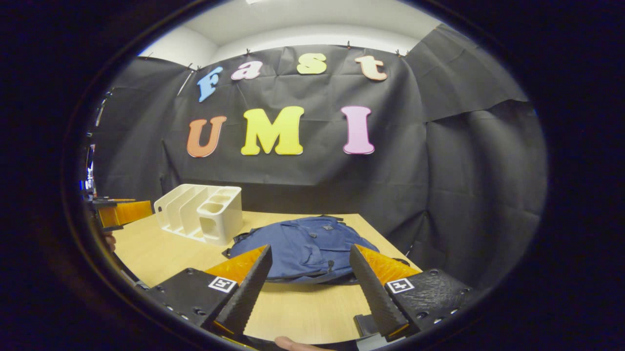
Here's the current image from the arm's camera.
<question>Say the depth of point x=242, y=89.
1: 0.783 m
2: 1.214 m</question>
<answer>1</answer>
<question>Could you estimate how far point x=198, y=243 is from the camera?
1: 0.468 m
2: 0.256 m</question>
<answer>1</answer>
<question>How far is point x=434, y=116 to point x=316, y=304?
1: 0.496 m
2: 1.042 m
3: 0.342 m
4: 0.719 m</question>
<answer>2</answer>
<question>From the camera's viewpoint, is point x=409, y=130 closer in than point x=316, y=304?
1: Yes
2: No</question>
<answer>2</answer>
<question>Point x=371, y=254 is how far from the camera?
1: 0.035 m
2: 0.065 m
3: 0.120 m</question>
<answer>3</answer>
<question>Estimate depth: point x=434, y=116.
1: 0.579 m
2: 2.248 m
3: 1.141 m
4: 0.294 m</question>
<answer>1</answer>
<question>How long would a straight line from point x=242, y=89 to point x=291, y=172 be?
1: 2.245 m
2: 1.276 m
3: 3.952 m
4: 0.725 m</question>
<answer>4</answer>
